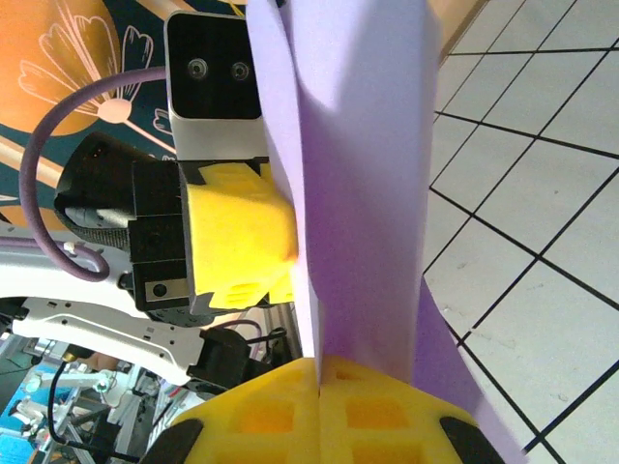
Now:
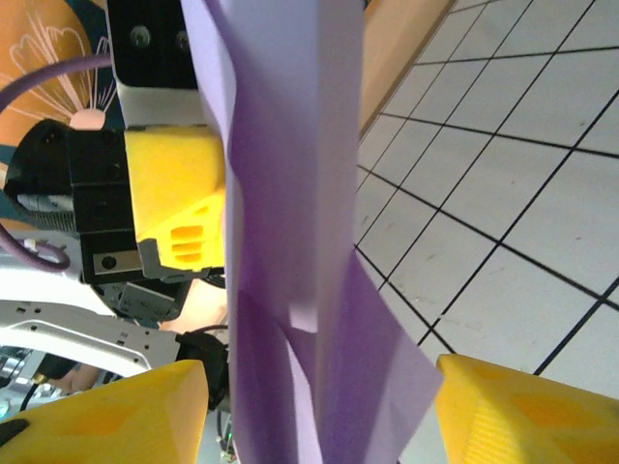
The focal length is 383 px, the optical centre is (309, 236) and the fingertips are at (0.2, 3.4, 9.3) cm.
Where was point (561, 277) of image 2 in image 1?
[606, 300]
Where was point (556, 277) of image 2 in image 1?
[600, 299]
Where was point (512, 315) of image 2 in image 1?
[550, 336]
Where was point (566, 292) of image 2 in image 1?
[610, 316]
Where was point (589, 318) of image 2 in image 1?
out of view
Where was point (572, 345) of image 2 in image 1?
[617, 377]
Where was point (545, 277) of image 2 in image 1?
[589, 299]
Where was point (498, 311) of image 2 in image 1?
[535, 331]
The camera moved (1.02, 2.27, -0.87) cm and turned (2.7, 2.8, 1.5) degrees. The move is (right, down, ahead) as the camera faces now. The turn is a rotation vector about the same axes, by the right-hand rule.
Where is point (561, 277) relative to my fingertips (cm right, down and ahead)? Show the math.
Match in image 1: (606, 300)
Lens distortion: small
With the camera's turn undone = (606, 300) rotated by (-2.7, -2.8, -1.5) degrees = (581, 309)
Disparity in y = 309 - 277 = 32 px
Pixels from centre = 309 - 236 = 73 px
Depth = (focal length * move down - pixels from centre * move ahead) / disparity = (383 * 2.27 - 73 * (-0.87)) / 32 = (869.41 - (-63.51)) / 32 = 932.92 / 32 = 29.2 cm
Right of the camera: about 19.5 cm
Down from the camera: about 3.2 cm
Offset = (right, down, depth) - fingertips = (19.5, 3.2, 29.2) - (0.2, 3.4, 9.3) = (19.3, -0.2, 19.9) cm
If I closed now, would that point be between the fingertips? no
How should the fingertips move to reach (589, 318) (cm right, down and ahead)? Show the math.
Match in image 1: out of view, so can't triangulate
Depth: about 25.4 cm
Right of the camera: about 18.8 cm
Down from the camera: about 5.5 cm
Offset = (right, down, depth) - fingertips = (18.8, 5.5, 25.4) - (0.2, 3.4, 9.3) = (18.6, 2.1, 16.1) cm
If I closed now, would that point be between the fingertips? no
